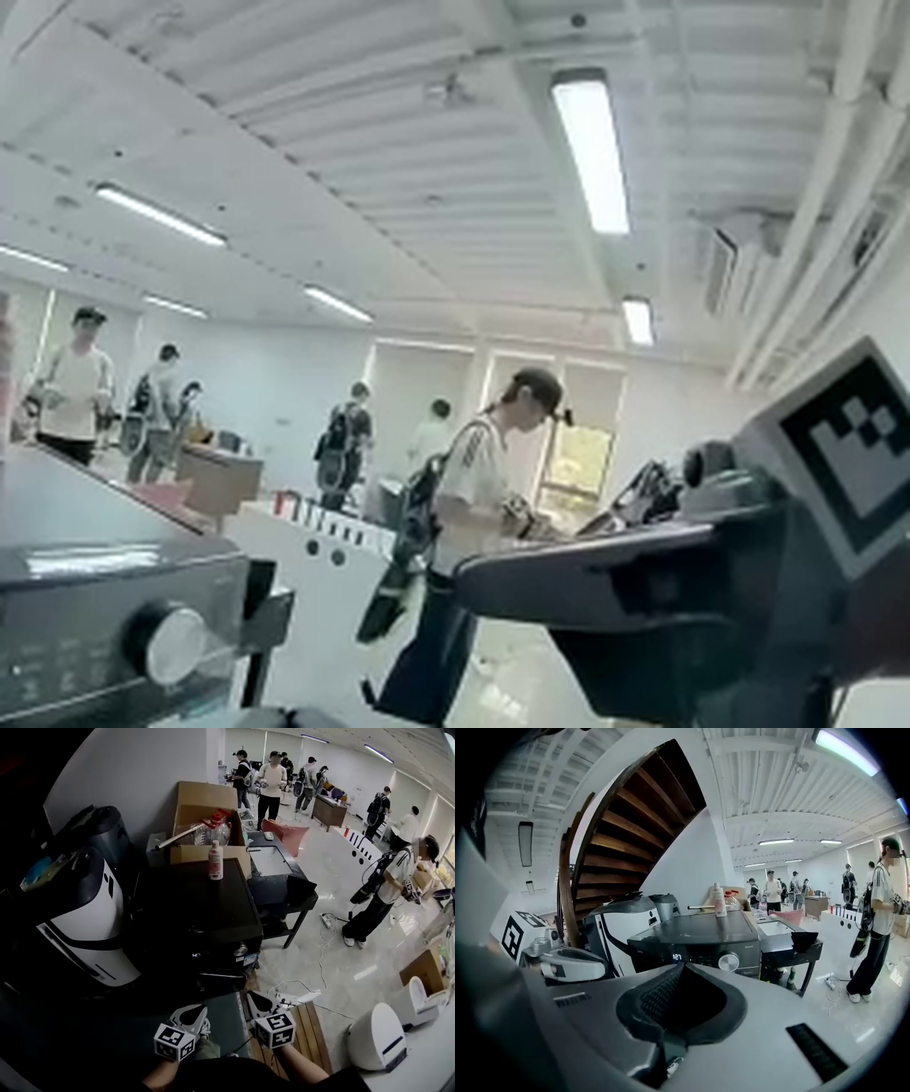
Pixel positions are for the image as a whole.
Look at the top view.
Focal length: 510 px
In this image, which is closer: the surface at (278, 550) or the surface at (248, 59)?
the surface at (248, 59)

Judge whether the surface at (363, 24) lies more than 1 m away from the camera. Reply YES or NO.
YES

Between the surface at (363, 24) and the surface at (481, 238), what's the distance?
2.22 m

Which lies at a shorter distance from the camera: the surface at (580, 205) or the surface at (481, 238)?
the surface at (580, 205)

